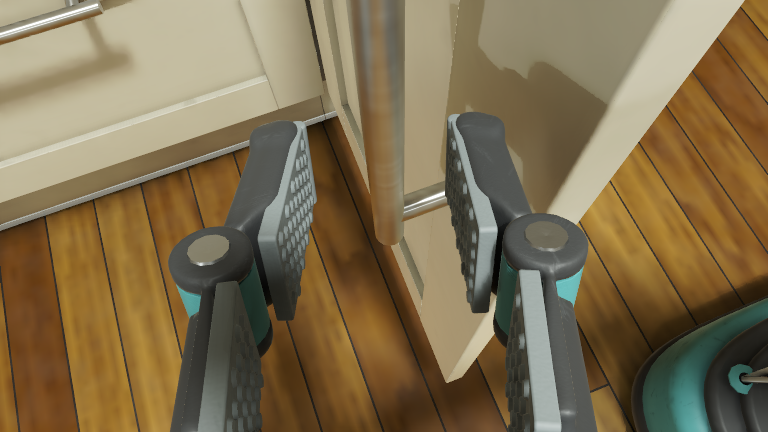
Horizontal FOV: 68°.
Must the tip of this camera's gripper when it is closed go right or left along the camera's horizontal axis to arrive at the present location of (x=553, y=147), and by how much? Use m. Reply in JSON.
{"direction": "right", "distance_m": 0.045}

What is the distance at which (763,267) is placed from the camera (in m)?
0.755

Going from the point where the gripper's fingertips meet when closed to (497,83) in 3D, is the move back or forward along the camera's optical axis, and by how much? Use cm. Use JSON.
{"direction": "forward", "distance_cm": 3.4}

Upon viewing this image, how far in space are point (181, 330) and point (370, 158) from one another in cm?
65.7

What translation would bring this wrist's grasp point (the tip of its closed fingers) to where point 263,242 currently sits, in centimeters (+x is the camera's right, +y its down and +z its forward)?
(-2.1, 1.1, -2.9)

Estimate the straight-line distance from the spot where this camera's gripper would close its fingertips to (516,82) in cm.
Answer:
5.3

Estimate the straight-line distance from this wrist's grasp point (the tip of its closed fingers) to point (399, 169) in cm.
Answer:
4.0

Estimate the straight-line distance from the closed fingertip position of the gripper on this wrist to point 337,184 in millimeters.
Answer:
690

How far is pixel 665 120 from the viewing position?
846 millimetres

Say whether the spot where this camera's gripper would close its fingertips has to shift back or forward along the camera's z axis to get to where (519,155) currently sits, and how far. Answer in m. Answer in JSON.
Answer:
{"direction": "forward", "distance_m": 0.037}

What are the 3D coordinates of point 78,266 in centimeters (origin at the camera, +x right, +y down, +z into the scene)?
(-42.1, 7.0, 78.6)

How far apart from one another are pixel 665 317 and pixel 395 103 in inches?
28.00

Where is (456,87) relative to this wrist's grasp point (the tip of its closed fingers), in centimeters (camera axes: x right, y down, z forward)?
(2.8, -4.1, 7.3)

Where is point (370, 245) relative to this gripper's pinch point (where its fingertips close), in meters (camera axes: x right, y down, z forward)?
(-0.017, 0.046, 0.649)

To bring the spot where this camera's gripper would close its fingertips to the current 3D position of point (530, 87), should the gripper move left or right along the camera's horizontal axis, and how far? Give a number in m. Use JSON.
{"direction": "right", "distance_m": 0.040}

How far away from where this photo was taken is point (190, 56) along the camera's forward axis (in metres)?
0.578

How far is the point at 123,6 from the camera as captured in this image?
0.498 meters

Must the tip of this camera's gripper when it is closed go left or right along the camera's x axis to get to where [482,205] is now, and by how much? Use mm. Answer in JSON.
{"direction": "right", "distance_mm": 20}

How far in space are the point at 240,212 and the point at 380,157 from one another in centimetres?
6.0

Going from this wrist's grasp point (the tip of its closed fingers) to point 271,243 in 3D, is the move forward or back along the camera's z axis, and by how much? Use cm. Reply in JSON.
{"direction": "back", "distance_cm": 2.9}
